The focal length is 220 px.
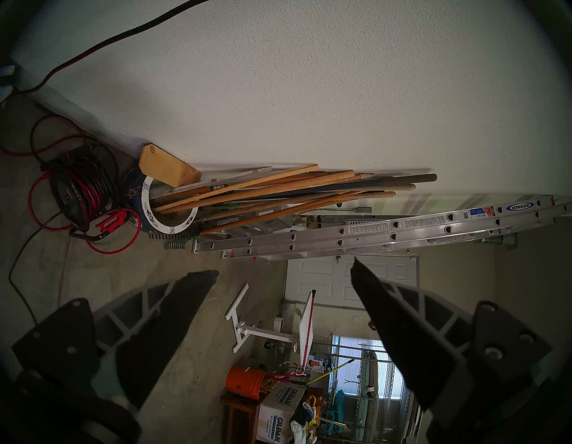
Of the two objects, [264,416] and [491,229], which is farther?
[264,416]

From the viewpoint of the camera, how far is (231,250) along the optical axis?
1637 mm

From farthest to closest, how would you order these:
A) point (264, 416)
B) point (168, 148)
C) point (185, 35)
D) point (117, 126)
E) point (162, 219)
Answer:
point (264, 416)
point (162, 219)
point (168, 148)
point (117, 126)
point (185, 35)

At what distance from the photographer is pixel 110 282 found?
3.392 feet

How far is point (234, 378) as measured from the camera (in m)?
2.36

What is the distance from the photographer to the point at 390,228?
1229 mm

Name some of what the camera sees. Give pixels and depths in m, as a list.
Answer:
- white floral-rimmed blue ceramic pot (145, 201): 0.934 m
- grey concrete floor (76, 266): 0.851 m
- textured white wall (310, 77): 0.535 m
- orange plastic bucket (245, 380): 2.337 m
- white panelled door (324, 279): 4.181 m
- silver aluminium extension ladder (371, 235): 1.270 m

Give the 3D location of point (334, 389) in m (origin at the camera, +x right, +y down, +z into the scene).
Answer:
(0.987, 3.279, 3.763)

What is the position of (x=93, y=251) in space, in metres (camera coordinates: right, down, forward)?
(-0.929, 0.162, 0.941)

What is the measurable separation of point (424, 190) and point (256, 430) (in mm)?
3114

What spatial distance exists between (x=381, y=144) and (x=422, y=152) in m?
0.18

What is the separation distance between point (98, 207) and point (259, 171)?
729mm

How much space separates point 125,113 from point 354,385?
5036mm

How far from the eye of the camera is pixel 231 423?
88.30 inches

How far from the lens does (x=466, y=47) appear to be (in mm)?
352

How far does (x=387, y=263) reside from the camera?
12.524 feet

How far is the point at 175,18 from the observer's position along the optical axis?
1.245 ft

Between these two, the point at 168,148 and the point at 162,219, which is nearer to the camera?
the point at 168,148
